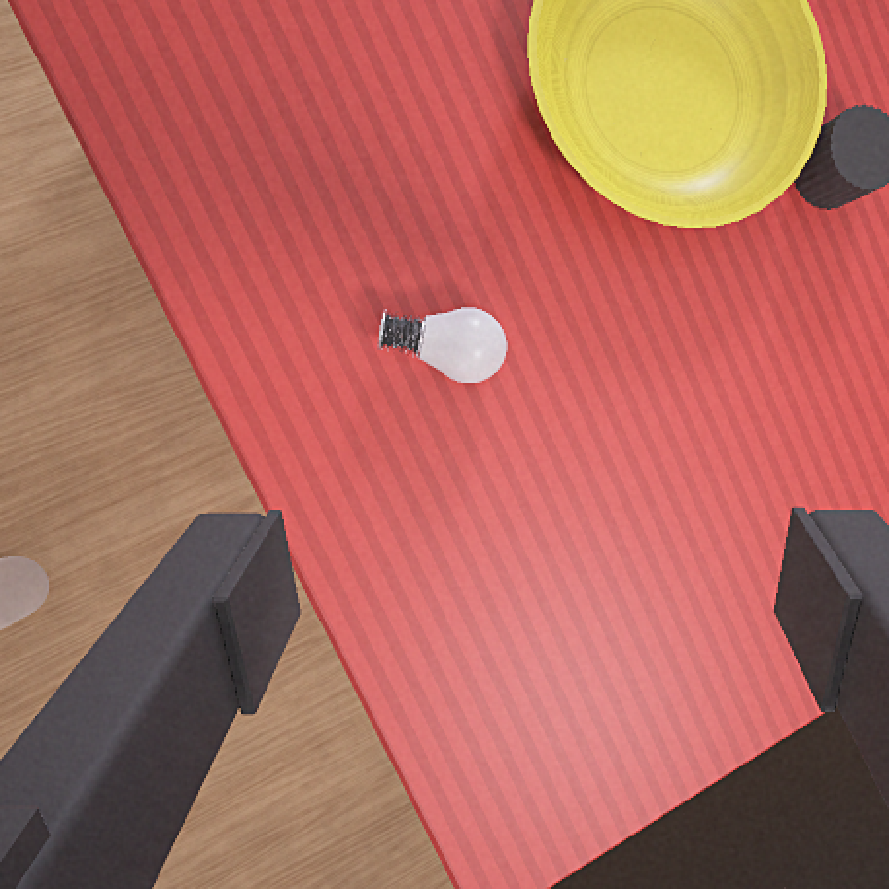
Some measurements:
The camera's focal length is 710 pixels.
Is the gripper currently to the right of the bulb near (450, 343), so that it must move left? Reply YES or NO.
YES
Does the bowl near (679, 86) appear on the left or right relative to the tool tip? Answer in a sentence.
Relative to the gripper, the bowl near (679, 86) is on the right.
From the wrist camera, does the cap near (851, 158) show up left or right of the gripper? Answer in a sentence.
To reach the cap near (851, 158), the hand has to go right.
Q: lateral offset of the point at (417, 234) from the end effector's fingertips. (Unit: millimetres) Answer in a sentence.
In the left-right direction, the point at (417, 234) is displaced from the claw by 41 mm left.
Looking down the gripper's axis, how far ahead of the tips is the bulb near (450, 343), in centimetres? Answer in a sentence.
The fingertips would come level with the bulb near (450, 343) after a forward move of 11.1 cm.
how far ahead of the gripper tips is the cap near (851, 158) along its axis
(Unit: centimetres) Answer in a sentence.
The axial distance from the jaws to the cap near (851, 158) is 17.1 cm.
